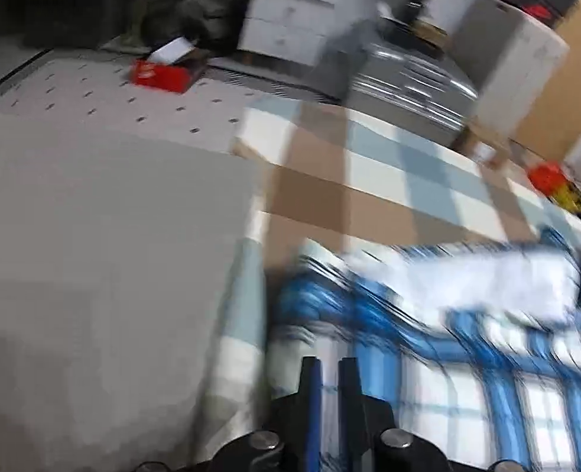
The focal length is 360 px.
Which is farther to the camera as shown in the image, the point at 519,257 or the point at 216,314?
the point at 519,257

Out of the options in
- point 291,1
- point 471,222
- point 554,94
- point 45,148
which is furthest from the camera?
point 554,94

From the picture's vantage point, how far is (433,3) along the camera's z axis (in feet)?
4.471

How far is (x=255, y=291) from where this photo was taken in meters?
0.158

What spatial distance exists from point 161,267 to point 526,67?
5.042 ft

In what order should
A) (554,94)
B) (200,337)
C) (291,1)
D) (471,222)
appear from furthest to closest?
(554,94) → (291,1) → (471,222) → (200,337)

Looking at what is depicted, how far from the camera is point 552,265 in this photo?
0.718ft

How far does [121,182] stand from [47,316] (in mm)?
82

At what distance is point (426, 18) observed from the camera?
52.58 inches

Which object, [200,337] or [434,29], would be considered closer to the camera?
[200,337]

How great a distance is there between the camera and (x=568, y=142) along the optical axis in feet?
5.476

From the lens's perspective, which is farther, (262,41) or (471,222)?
(262,41)

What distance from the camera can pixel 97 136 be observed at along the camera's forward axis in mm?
196

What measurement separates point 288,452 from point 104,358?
0.086m

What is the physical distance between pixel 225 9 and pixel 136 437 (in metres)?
1.526

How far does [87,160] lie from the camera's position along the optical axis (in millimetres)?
180

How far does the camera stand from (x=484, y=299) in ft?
0.668

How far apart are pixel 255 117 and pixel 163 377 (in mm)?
257

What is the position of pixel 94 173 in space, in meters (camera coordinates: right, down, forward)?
(-0.107, -0.036, 0.176)

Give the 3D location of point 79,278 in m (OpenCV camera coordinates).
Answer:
(-0.091, 0.016, 0.136)

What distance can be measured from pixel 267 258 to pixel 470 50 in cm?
160.0

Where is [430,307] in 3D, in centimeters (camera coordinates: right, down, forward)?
(7.9, 3.9, 19.1)

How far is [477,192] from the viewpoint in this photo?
0.366m
